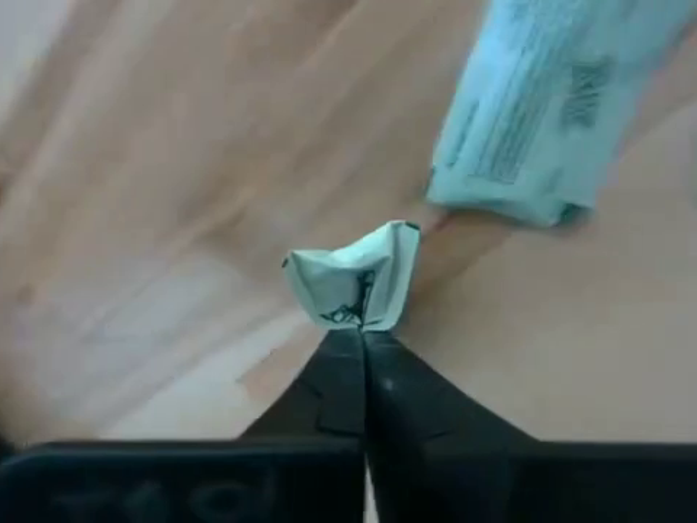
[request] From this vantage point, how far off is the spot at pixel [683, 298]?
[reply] That's 106 mm.
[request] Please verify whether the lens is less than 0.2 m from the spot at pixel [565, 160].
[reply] yes
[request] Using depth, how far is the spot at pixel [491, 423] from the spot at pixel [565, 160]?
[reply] The distance is about 59 mm.
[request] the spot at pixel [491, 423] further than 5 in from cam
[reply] no
